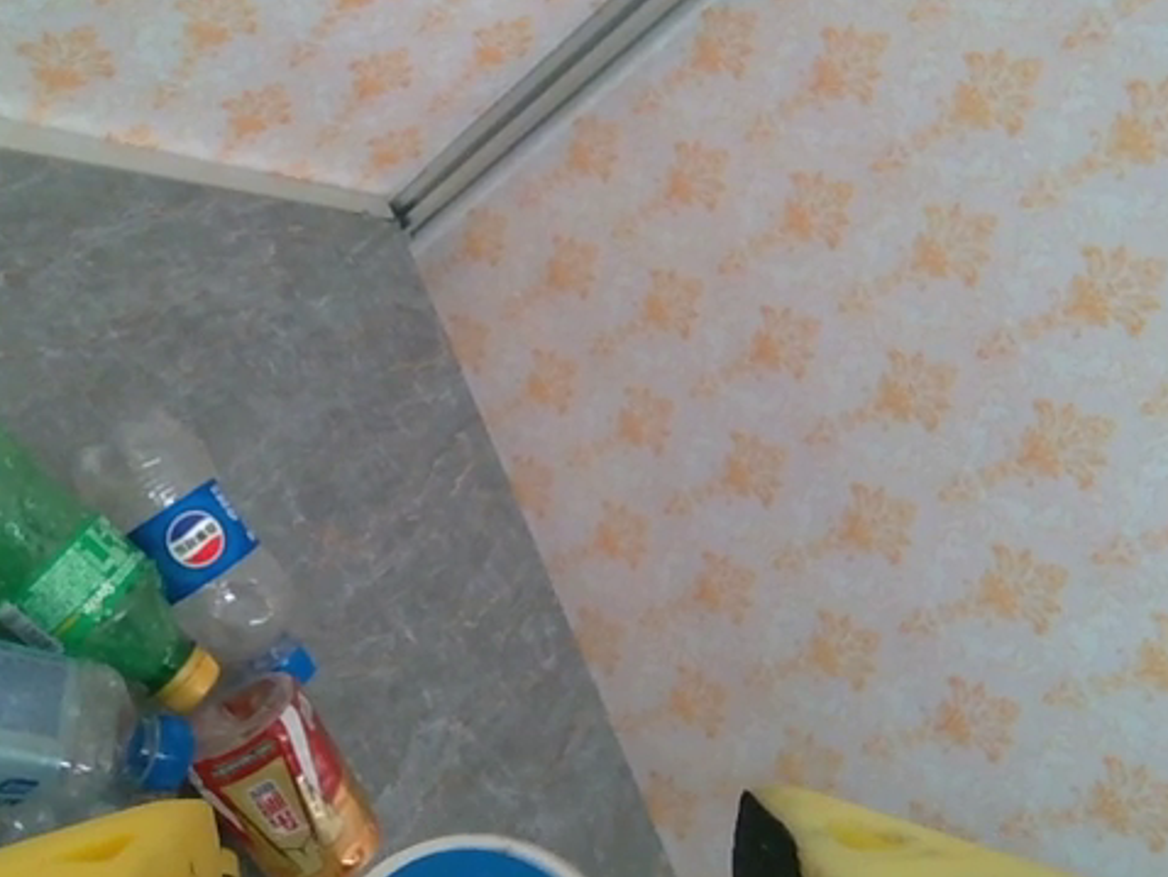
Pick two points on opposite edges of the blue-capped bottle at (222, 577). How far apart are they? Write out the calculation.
Real span ≈ 15.4 cm
Edges: (112, 429), (299, 680)
Span in the image = √((299 - 112)² + (680 - 429)²) = 313 px
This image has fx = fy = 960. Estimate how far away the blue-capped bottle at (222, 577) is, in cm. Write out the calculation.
Depth = focal length · real span / span in the image = 960 · 15.4 / 313 = 47.2 cm
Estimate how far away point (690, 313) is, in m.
0.73
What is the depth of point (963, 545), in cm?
62.5
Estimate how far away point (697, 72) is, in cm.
70.3
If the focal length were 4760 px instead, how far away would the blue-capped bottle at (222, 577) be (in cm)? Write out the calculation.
Depth = focal length · real span / span in the image = 4760 · 15.4 / 313 = 234.2 cm
